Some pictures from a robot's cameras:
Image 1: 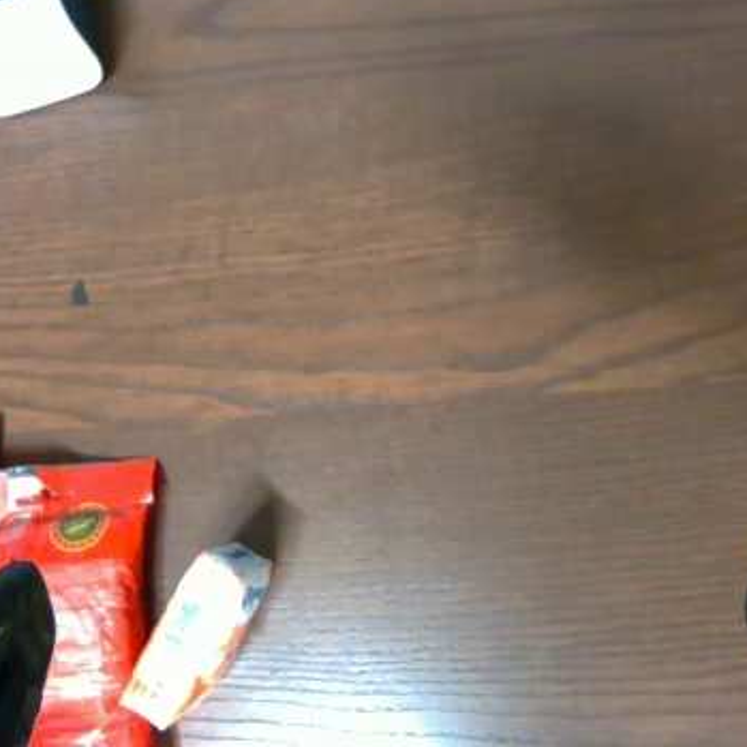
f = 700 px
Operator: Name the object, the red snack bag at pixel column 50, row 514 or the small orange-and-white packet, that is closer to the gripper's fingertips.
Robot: small orange-and-white packet
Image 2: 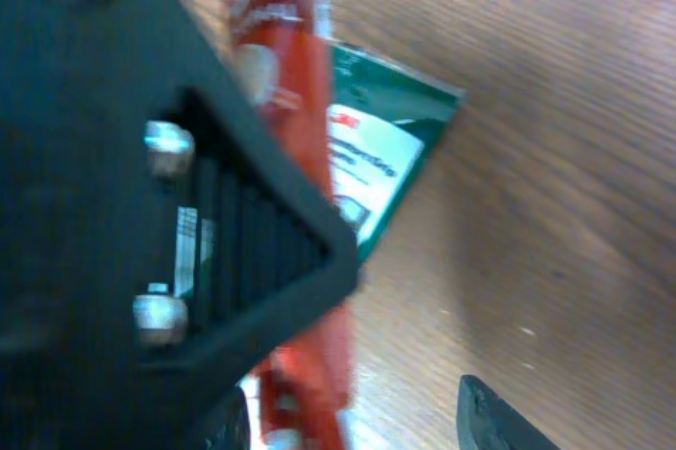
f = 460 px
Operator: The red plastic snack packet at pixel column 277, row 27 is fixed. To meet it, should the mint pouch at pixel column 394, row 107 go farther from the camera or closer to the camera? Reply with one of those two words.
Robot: closer
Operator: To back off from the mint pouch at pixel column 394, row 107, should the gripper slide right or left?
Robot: left
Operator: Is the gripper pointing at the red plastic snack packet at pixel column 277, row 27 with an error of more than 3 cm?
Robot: Yep.
